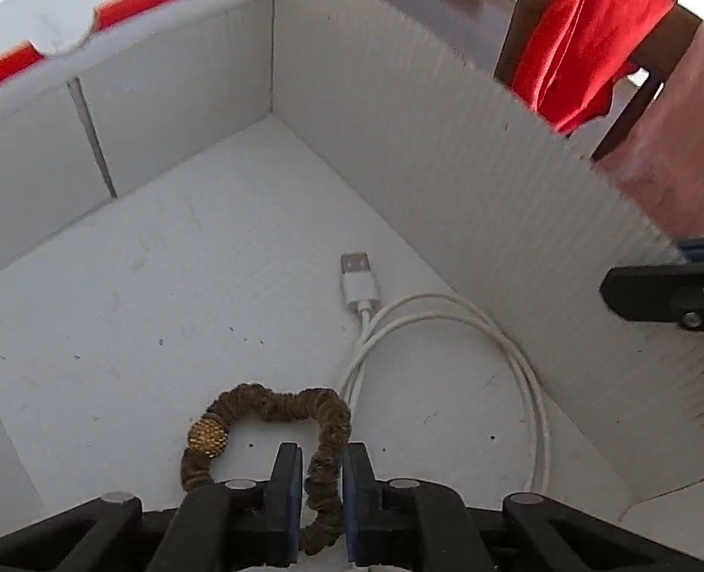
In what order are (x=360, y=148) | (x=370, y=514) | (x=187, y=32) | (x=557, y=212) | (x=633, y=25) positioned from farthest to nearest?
(x=633, y=25) > (x=360, y=148) > (x=187, y=32) > (x=557, y=212) > (x=370, y=514)

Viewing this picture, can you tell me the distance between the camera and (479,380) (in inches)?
9.26

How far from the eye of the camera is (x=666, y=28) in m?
0.41

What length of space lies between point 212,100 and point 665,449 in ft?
0.83

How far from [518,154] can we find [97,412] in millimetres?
189

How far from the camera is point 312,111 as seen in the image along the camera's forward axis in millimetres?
267

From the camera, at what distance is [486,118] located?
0.600 feet

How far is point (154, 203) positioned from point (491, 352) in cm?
17.4

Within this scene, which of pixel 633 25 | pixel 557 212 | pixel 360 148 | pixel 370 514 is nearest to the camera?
pixel 370 514

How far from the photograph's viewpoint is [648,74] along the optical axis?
462mm

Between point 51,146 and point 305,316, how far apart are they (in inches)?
5.24

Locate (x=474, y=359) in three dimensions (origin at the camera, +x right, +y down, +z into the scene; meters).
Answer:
(0.054, 0.032, 0.240)

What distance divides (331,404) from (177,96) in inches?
6.13

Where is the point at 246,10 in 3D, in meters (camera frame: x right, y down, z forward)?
(-0.046, -0.125, 0.230)

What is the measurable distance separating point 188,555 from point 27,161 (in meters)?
0.20

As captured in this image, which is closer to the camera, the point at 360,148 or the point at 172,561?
the point at 172,561

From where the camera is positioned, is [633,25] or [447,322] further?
[633,25]

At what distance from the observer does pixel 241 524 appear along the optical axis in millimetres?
94

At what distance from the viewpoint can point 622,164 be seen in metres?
0.49

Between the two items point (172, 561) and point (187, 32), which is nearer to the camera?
point (172, 561)

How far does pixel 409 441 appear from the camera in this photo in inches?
8.63

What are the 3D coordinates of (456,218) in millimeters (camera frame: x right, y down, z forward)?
(43, -28, 227)

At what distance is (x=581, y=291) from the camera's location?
18.8 cm
